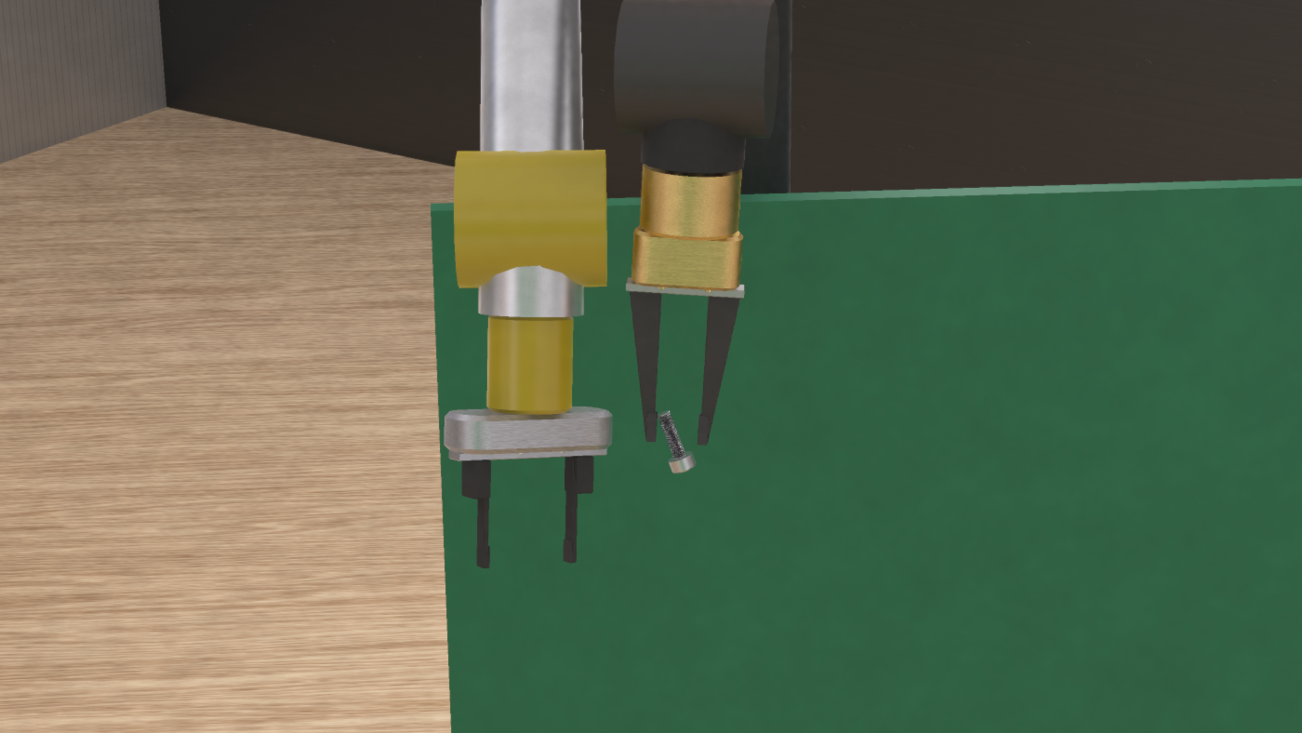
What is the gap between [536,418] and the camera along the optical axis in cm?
204.2

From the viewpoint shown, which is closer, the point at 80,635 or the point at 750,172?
the point at 750,172

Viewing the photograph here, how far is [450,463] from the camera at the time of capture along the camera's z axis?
2383mm

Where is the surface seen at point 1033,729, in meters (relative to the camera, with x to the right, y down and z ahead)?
(0.345, 0.328, 2.517)

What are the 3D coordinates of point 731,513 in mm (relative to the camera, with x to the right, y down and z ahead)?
(70, 128, 2418)

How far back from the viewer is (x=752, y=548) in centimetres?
243.2

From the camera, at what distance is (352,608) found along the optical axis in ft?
15.007

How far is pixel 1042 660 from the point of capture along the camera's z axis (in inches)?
98.11

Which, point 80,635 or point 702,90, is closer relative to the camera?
point 702,90

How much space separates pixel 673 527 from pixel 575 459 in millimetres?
352

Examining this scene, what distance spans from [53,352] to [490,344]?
3777mm

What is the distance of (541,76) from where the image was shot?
2.095 meters

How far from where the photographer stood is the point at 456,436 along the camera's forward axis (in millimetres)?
2031

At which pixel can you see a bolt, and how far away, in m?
(680, 457), 2.067 m

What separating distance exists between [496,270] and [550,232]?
0.051 metres

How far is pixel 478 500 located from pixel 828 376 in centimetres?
43.3

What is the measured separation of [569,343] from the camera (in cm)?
205.3

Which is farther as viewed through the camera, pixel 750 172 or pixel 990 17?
pixel 990 17
